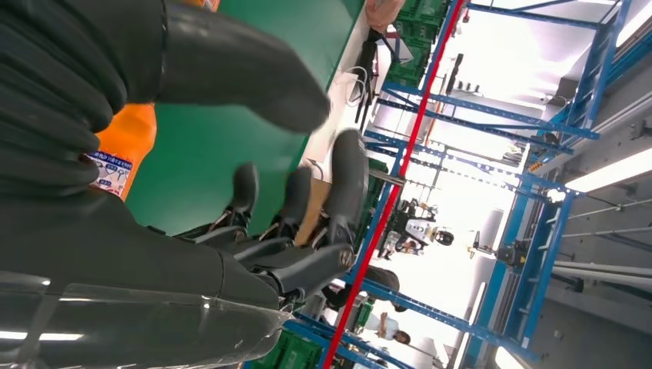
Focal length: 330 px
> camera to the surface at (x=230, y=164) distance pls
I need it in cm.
56.1 cm
